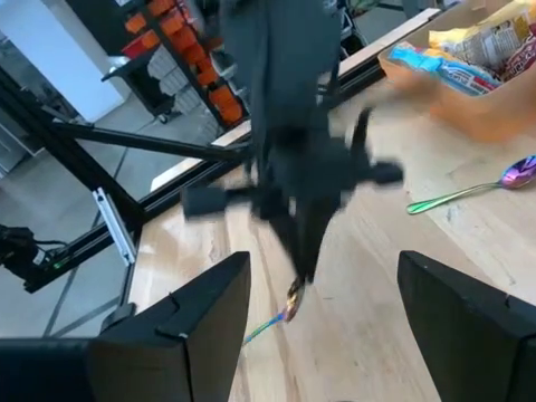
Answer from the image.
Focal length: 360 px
The sideways correction needed to align the end effector with the thin metal spoon is 0.21 meters right.
Right now, the orange bin located at (x=491, y=116) is 0.36 meters from the gripper tips.
The remaining forward travel before the fingers are even with the thin metal spoon is 0.23 meters.
